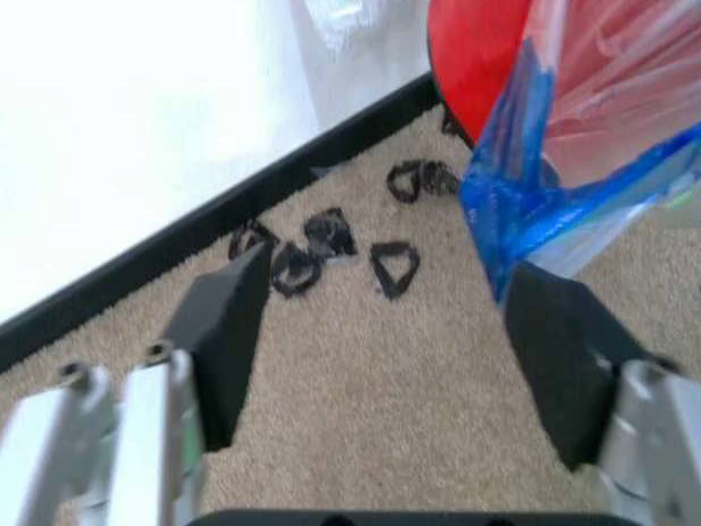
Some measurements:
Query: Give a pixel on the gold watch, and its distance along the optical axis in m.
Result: Not in the image
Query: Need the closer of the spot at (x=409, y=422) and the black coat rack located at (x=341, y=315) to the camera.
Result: Not visible
Query: Ranking the spot at (x=41, y=91) and the baseboard located at (x=210, y=229) by distance from the camera, which comes out farther?
Result: The baseboard located at (x=210, y=229)
